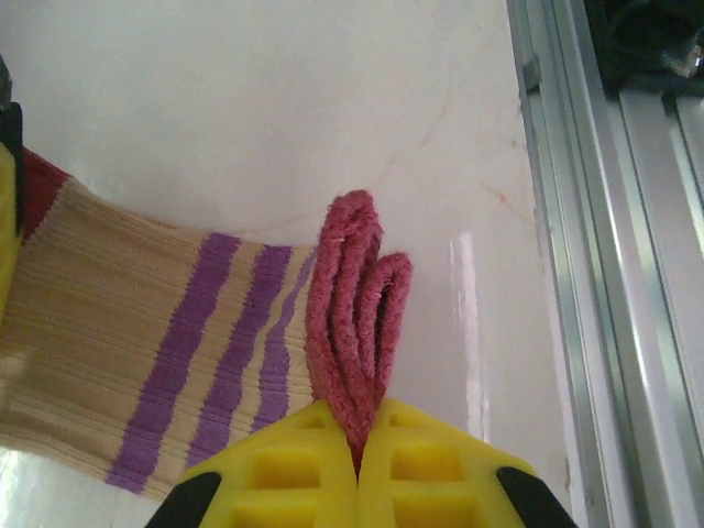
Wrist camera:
Q1. I want to know how far the surface at (463, 326) is from the camera.
A1. 15.7 cm.

Q2. How far is the surface at (323, 485) from the surface at (391, 50)?
A2. 18.7 cm.

Q3. How far back from the lens is the surface at (391, 50)?
A3. 19.5 cm.

Q4. From where this photo was taken, how far away is the surface at (323, 485)?
A4. 6.0 cm.

Q5. What is the depth value of the surface at (257, 284)?
A5. 14.9 cm.

Q6. What depth would a depth sensor at the camera report for the surface at (576, 285)?
A6. 16.9 cm.

Q7. From where the camera is, is the surface at (466, 283) the more distant one compared to the surface at (583, 122)?
A7. No.

